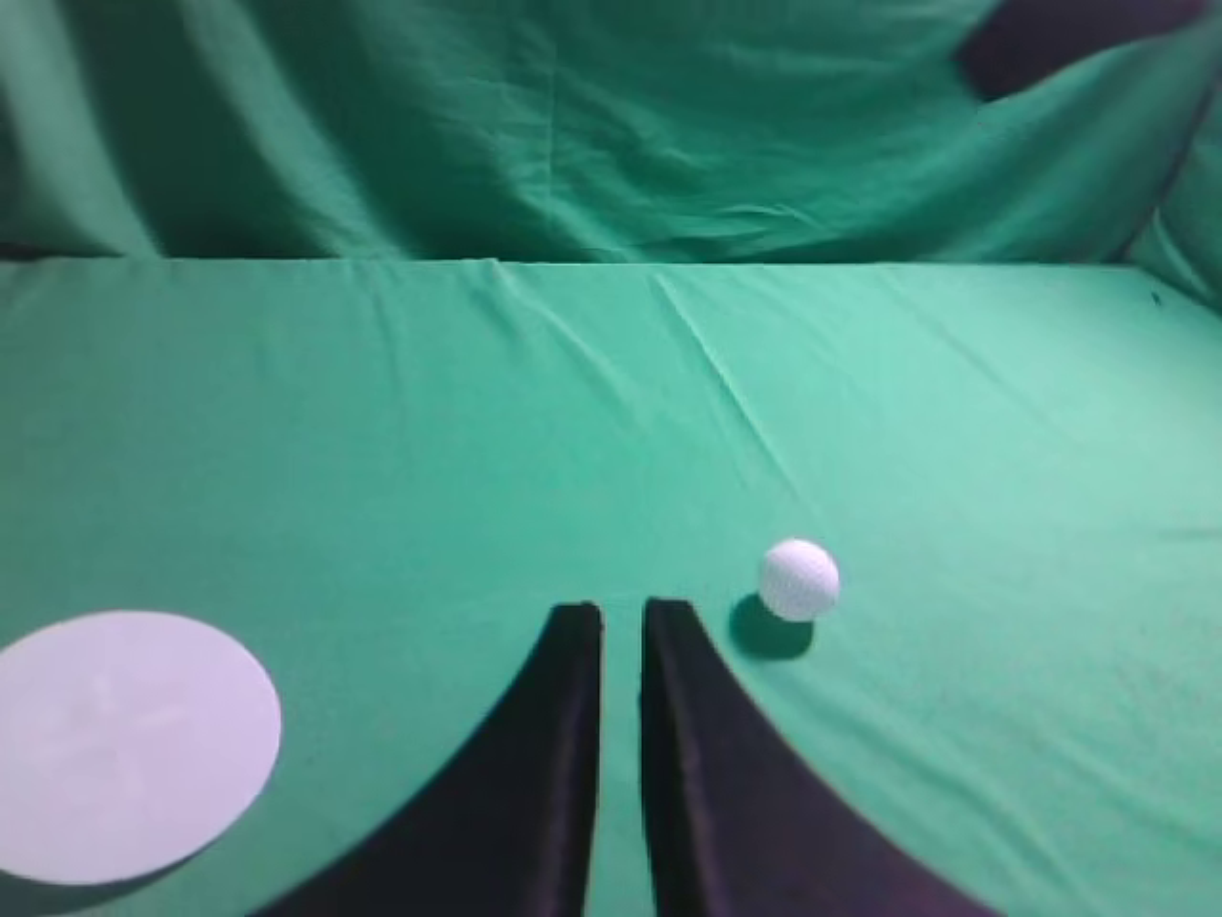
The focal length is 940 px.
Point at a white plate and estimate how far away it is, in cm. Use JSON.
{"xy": [119, 747], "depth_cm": 35.5}
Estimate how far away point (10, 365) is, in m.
0.54
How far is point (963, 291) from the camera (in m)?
0.84
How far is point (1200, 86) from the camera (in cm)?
86.8
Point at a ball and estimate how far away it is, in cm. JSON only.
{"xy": [799, 579], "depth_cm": 45.2}
